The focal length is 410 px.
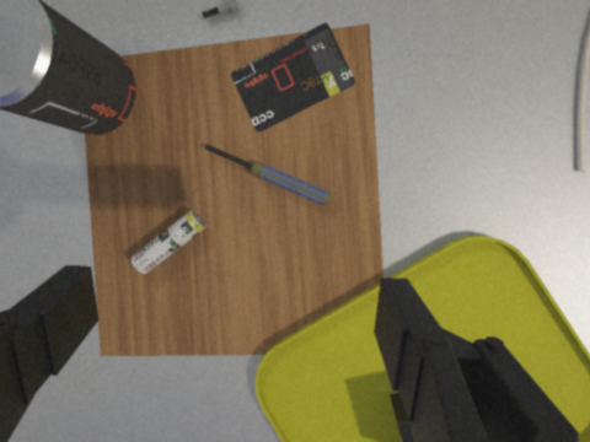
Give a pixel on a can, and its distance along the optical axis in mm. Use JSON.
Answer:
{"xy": [37, 65], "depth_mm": 234}

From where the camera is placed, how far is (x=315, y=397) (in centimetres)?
33.1

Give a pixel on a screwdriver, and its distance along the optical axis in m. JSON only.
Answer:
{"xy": [280, 179], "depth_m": 0.320}

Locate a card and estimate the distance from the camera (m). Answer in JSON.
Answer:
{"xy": [293, 77], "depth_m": 0.327}

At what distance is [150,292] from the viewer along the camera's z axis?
346mm

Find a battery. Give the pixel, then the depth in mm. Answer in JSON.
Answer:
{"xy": [169, 242], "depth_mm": 324}

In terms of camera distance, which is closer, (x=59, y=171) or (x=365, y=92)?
(x=365, y=92)

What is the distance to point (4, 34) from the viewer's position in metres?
0.23

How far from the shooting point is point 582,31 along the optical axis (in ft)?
1.00

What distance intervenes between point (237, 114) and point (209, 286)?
0.470ft

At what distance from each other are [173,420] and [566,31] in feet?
1.41

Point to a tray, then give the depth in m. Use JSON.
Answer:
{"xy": [467, 300], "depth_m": 0.316}

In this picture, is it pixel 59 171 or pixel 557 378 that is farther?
pixel 59 171

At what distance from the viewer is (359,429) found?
32.8 centimetres

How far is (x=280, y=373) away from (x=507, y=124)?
25.8cm

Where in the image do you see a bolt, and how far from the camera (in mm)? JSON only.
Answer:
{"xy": [221, 9], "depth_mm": 324}

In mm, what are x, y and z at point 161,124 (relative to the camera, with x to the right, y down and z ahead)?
(-112, -81, 340)

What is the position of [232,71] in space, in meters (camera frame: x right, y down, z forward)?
(-0.051, -0.121, 0.332)

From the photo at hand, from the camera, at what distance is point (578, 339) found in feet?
0.99

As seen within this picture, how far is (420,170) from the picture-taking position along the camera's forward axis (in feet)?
1.05

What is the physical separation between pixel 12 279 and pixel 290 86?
0.30 metres

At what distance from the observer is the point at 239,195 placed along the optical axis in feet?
1.10
